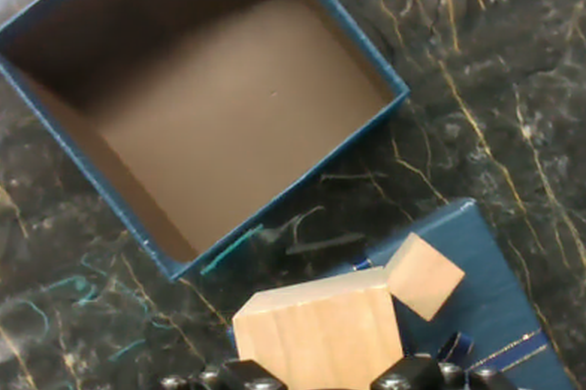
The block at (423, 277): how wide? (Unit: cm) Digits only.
3.2
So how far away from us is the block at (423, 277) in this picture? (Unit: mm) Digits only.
325
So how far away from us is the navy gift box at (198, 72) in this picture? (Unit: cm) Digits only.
38.5
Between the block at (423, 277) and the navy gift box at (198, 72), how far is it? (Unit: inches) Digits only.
6.8
